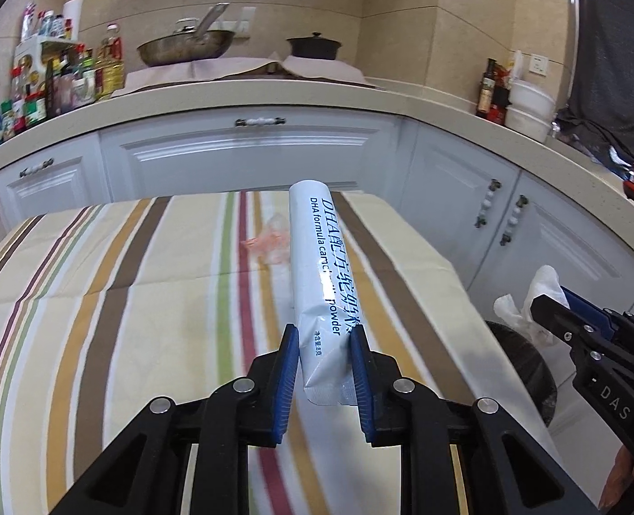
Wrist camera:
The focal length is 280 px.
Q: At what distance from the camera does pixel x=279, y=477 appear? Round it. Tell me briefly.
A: Approximately 13 cm.
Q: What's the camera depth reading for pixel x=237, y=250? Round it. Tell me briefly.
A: Approximately 30 cm.
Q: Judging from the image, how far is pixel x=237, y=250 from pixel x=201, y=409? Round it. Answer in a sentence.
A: My estimate is 25 cm.
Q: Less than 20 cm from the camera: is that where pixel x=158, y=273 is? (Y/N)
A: N
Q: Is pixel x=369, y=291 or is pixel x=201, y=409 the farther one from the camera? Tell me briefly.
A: pixel x=369, y=291
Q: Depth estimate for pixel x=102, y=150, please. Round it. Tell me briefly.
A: About 46 cm from the camera.
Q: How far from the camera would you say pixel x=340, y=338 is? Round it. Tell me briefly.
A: Somewhere near 12 cm.
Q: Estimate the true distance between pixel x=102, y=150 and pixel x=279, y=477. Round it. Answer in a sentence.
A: They're about 69 cm apart.
